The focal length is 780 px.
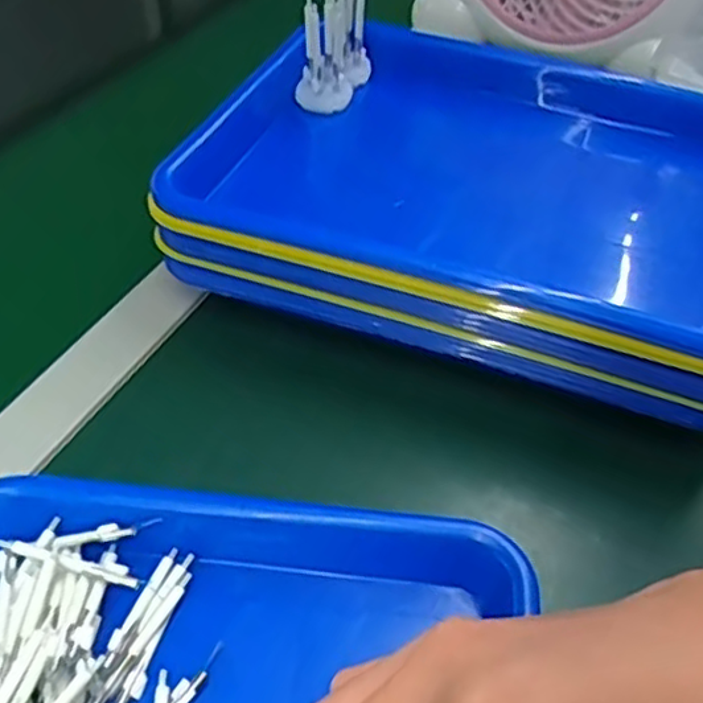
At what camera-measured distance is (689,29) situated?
574 millimetres

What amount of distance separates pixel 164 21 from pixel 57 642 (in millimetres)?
1332

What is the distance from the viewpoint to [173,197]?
1.331 ft

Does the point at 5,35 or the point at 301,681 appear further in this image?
the point at 5,35

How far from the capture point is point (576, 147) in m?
0.52

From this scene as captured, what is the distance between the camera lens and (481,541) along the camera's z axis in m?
0.33

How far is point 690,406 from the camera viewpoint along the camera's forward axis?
0.36 meters

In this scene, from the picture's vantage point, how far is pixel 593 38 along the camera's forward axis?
1.975ft

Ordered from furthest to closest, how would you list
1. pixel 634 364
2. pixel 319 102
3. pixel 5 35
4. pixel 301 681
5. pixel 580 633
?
1. pixel 5 35
2. pixel 319 102
3. pixel 634 364
4. pixel 301 681
5. pixel 580 633

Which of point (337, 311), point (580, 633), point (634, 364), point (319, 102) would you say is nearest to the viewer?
point (580, 633)

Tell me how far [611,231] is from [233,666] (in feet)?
1.00

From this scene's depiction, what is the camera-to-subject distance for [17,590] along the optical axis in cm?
30.6

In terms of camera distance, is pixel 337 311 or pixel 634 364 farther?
pixel 337 311

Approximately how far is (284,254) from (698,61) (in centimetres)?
37.0

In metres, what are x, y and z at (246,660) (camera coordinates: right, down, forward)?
(-0.041, 0.122, 0.305)

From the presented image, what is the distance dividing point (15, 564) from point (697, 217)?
0.40m

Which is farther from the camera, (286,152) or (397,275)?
(286,152)

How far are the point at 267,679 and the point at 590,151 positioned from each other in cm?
39.3

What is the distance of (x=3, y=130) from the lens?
1.58 meters

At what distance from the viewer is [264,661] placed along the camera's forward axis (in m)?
0.31

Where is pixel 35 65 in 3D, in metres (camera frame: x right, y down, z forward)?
(-0.573, -0.519, 1.458)

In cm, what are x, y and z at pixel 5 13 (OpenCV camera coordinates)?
(-59.4, -58.1, 139.0)

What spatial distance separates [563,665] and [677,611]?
0.156 feet
